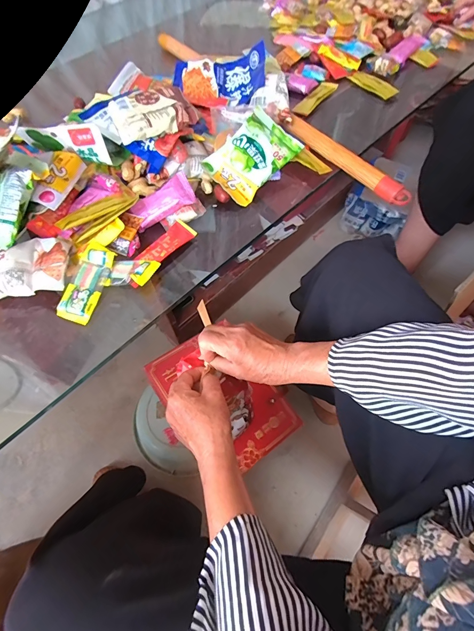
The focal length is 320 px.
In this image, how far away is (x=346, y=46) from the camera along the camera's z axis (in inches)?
24.44

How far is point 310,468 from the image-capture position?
2.403 ft

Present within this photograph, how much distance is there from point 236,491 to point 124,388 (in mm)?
585

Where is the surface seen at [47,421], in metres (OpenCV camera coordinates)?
(-0.460, 0.259, 0.769)

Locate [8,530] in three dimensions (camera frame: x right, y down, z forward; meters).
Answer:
(-0.474, 0.445, 0.656)

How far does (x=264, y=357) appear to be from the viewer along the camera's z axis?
1.281 ft

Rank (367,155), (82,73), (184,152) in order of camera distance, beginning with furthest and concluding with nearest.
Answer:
1. (367,155)
2. (82,73)
3. (184,152)

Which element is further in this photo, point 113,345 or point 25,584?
point 113,345

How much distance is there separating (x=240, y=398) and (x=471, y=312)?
614mm

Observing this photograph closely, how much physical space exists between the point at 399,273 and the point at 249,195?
22.7 centimetres

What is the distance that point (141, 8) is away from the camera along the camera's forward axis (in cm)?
85.6

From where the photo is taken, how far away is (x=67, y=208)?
1.400 ft

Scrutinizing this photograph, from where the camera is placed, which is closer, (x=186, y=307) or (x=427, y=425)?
(x=427, y=425)

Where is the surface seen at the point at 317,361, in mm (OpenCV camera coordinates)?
(92, 52, 363)

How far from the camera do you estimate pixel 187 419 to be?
0.363m

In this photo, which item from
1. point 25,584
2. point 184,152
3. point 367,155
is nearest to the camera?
point 25,584

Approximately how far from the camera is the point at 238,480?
0.317 m

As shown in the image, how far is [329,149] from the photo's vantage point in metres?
0.476

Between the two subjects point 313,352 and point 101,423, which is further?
point 101,423

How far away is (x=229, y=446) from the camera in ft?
1.114

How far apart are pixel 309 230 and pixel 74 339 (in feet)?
2.517

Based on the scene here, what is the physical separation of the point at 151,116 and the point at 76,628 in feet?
1.712

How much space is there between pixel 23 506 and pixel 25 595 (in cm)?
56.7
